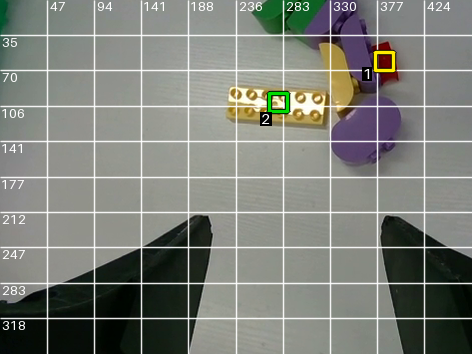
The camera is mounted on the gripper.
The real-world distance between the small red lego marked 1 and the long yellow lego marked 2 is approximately 10.0 centimeters.
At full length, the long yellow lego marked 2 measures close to 9.8 centimeters.
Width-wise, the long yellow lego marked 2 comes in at 3.0 centimeters.
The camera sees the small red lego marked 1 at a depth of 33.6 centimeters.
